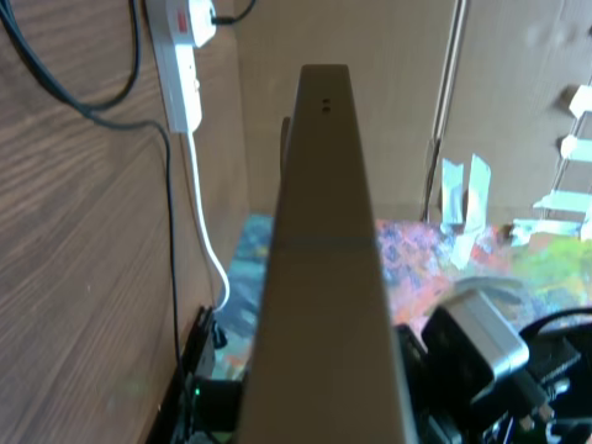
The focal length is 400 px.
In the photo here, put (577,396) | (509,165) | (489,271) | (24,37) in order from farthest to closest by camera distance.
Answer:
(489,271) > (509,165) > (24,37) > (577,396)

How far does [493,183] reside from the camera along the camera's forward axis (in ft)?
3.106

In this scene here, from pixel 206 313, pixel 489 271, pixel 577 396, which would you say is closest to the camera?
pixel 577 396

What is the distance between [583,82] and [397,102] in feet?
1.309

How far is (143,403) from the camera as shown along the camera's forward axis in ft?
1.489

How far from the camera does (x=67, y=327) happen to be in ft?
1.046

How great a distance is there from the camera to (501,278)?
1.104m

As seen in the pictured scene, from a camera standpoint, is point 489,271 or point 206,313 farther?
point 489,271

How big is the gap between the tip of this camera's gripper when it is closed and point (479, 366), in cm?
11.6

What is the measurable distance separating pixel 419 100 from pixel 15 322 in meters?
0.812

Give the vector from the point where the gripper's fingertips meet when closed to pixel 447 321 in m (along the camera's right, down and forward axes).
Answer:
(0.066, 0.015, 0.095)

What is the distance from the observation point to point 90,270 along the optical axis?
34.7 cm

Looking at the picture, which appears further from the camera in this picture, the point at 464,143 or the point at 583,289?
the point at 583,289

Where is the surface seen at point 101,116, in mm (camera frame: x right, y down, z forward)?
(-163, -89, 352)

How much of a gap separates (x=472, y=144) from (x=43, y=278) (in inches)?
34.35

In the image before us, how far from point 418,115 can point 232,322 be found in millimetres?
813

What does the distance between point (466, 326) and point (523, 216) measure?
956 mm

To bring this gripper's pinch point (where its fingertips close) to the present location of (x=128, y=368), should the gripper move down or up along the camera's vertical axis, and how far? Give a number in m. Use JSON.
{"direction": "down", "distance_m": 0.114}

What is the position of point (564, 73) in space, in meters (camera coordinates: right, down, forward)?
(0.568, -0.315, 0.795)

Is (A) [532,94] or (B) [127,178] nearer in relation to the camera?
(B) [127,178]

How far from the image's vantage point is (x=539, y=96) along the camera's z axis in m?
0.827

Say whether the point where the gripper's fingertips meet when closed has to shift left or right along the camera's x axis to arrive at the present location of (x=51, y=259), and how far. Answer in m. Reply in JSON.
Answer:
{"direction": "left", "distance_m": 0.180}

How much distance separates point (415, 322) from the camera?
4.019 feet

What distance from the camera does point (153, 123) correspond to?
0.451m

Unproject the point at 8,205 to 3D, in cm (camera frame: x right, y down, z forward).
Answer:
(-17.4, -1.0, 25.8)

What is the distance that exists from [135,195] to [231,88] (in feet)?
1.437

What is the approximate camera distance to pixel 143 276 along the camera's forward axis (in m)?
0.442
